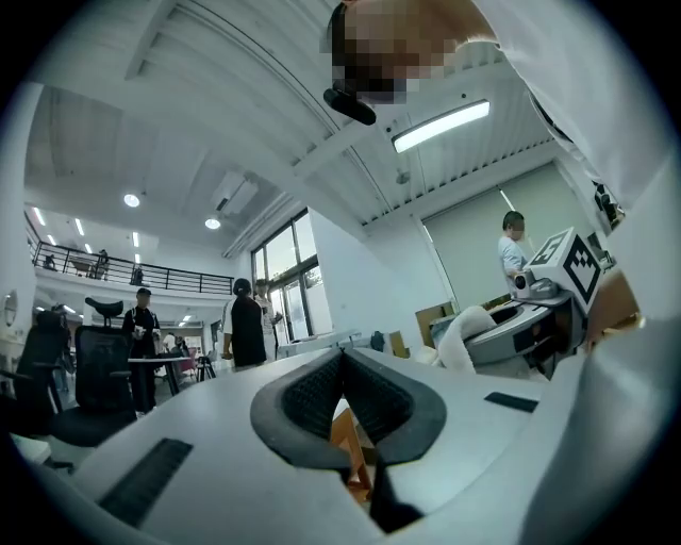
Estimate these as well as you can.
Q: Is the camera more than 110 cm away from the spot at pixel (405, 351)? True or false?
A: True
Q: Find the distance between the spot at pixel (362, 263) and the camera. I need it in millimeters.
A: Approximately 3359 mm
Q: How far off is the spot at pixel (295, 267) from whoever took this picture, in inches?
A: Approximately 184.2 in
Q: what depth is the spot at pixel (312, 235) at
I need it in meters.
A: Approximately 4.601 m
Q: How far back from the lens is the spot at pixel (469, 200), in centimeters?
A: Approximately 251.3 cm
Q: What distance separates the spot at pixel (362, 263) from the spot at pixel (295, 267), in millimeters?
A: Approximately 2230 mm
